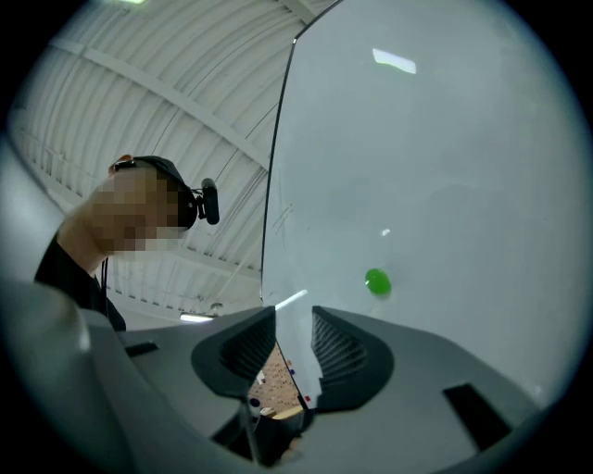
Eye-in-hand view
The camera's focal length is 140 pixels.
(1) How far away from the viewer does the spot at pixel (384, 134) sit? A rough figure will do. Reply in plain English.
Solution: It's 12 centimetres away.
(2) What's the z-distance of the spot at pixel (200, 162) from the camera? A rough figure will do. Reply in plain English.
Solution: Its depth is about 122 centimetres.
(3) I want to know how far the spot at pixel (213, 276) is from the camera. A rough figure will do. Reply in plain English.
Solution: Roughly 217 centimetres from the viewpoint.
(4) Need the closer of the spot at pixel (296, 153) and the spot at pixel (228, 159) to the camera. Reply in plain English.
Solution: It looks like the spot at pixel (296, 153) is nearer.
